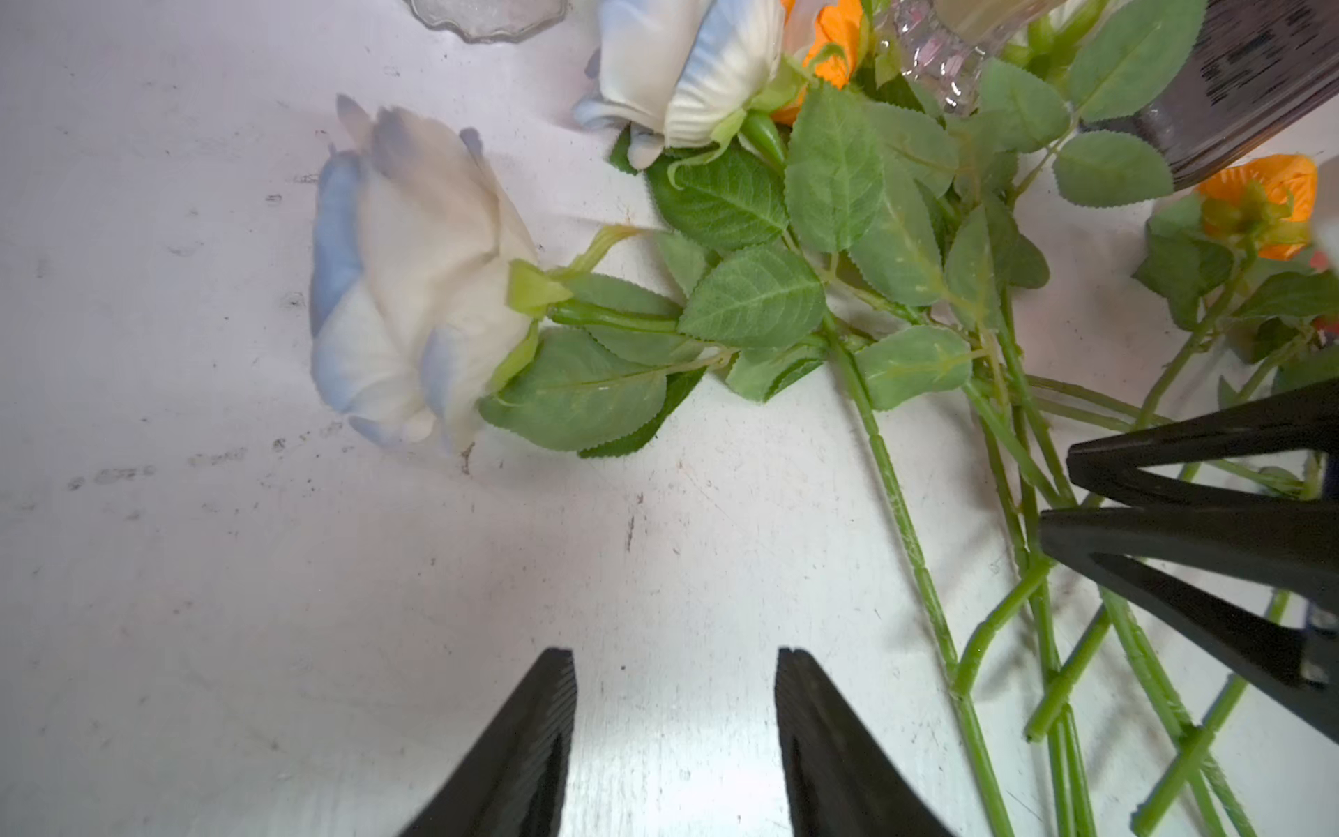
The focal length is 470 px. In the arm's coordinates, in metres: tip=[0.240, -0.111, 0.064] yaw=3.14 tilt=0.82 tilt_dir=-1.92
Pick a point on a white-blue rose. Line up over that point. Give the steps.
White-blue rose: pixel (405, 290)
Where the gripper would land: (611, 637)
Offset right in the image ≈ -0.058 m
Offset up in the image ≈ 0.070 m
Image right, in the arm's axes = (cos(yaw), sin(yaw)) = (cos(3.14), sin(3.14)) = (-1.000, 0.002)
Image up, in the arm's axes = (-sin(yaw), cos(yaw)) = (-0.002, -1.000)
Move = offset right * image right + offset up * image up = -0.058 * (-1.000, 0.002) + 0.070 * (-0.002, -1.000) = (0.058, -0.070) m
Goal = tip + move = (0.240, -0.111) + (0.058, -0.070) = (0.298, -0.181) m
Distance to move = sqrt(0.058^2 + (-0.070)^2) = 0.091 m
Already lined up (within 0.02 m)? 0.091 >= 0.02, so no
